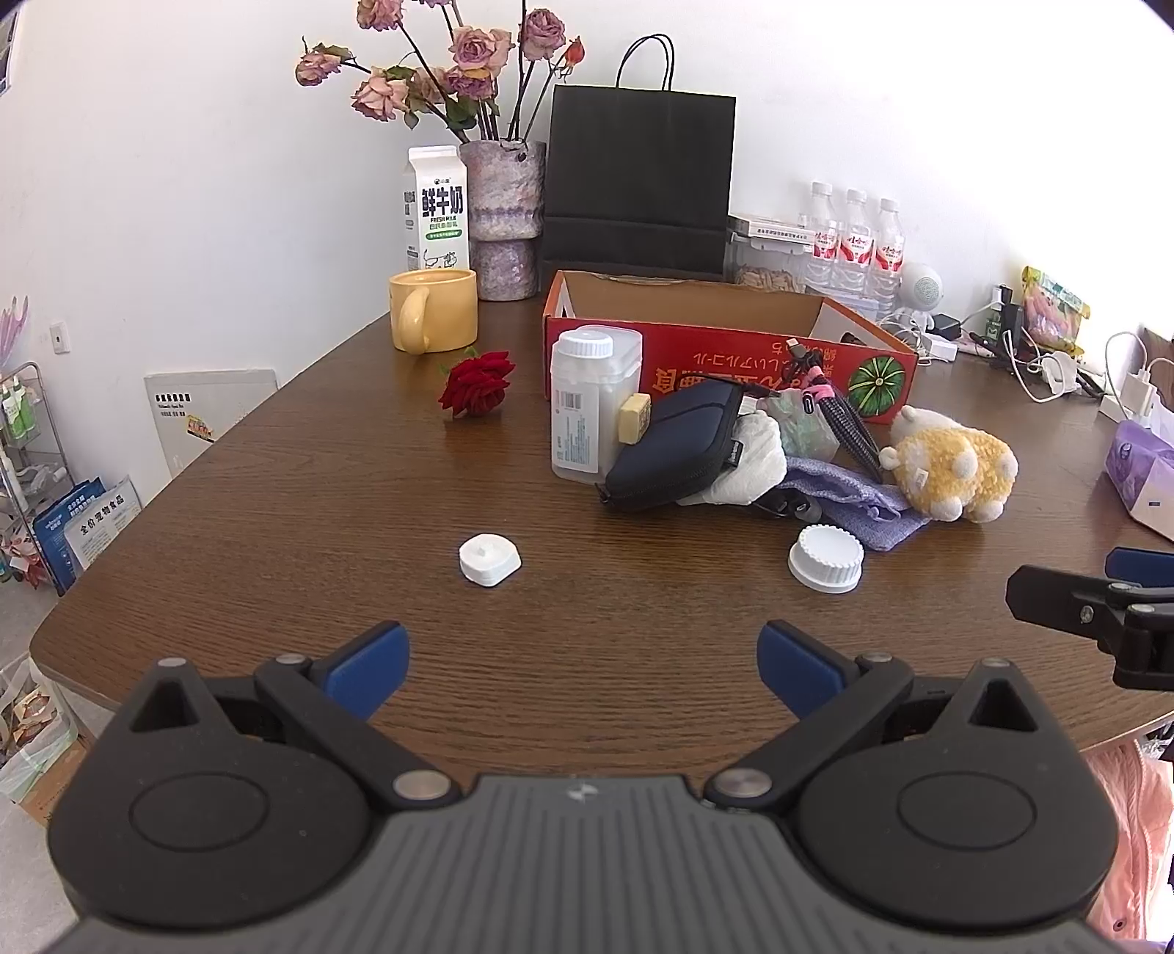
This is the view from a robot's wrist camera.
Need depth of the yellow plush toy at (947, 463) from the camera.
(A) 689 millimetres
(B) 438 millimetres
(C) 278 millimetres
C
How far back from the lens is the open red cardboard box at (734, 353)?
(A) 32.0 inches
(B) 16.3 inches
B
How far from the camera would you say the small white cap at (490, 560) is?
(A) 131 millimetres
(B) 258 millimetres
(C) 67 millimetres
B
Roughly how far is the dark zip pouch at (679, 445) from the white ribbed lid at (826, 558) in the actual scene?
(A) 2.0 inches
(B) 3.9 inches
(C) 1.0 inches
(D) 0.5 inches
B
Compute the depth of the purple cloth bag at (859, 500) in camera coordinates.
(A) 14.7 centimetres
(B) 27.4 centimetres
B
